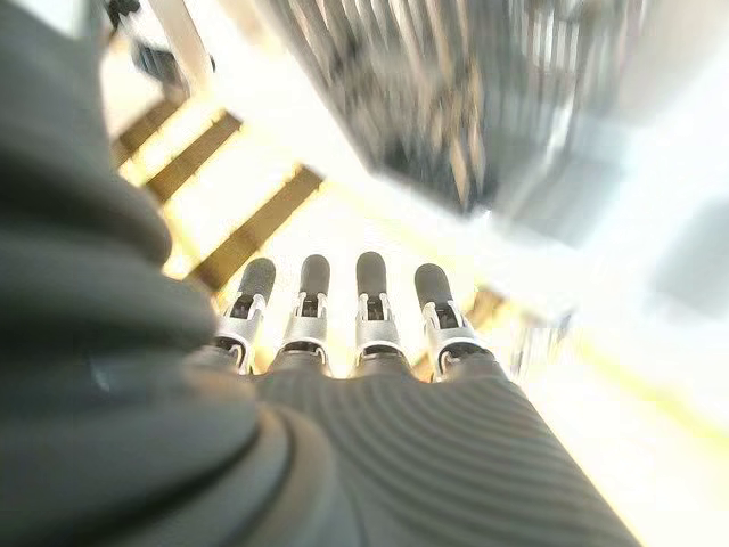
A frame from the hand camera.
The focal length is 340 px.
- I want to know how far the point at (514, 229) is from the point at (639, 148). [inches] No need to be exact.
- Around 7 in
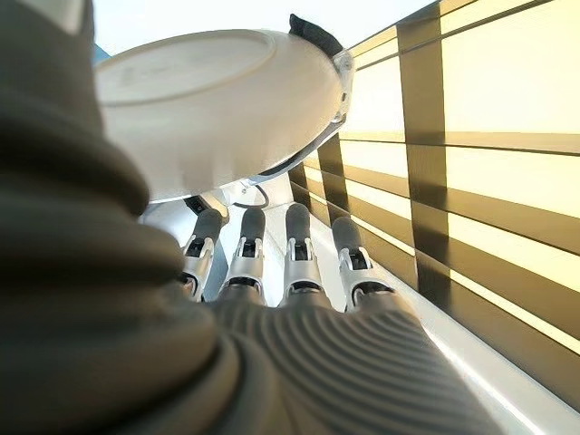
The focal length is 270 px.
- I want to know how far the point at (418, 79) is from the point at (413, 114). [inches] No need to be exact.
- Around 3 in
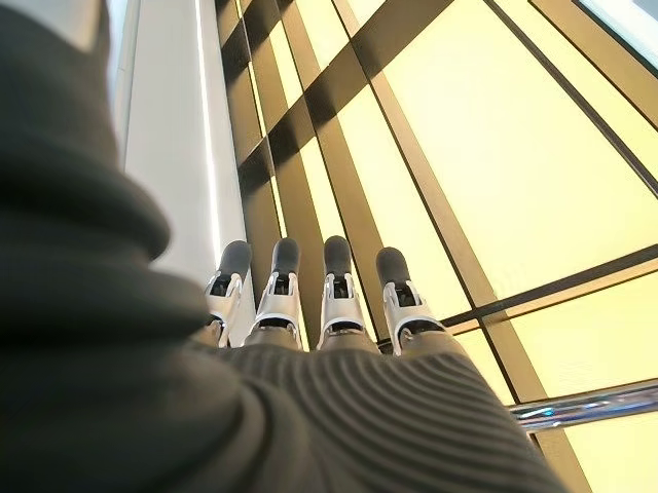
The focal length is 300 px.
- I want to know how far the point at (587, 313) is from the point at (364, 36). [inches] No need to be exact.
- Around 24 in
